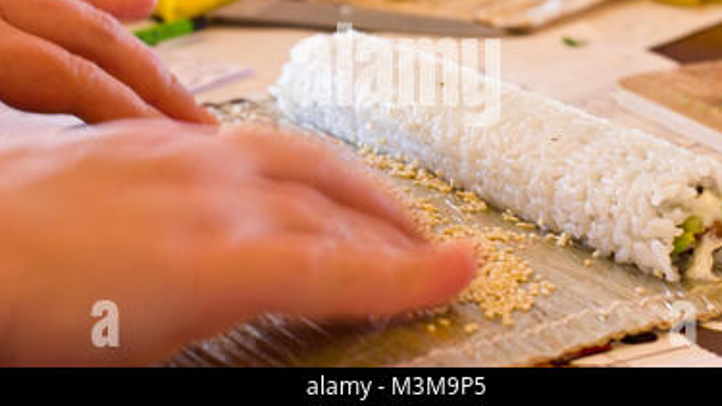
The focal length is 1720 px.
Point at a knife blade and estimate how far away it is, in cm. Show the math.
Pixel: (339, 16)
Endpoints: (212, 12), (505, 31)
Size in pixels = √((505 - 212)² + (31 - 12)²) = 294 px
True size ≈ 14.2 cm
Distance from the camera = focal length · true size / size in pixels = 1720 · 14.2 / 294 = 83.1 cm
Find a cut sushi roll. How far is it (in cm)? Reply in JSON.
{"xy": [518, 152], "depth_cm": 60.4}
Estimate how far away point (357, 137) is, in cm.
66.4
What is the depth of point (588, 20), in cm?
85.7
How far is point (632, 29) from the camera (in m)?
0.839
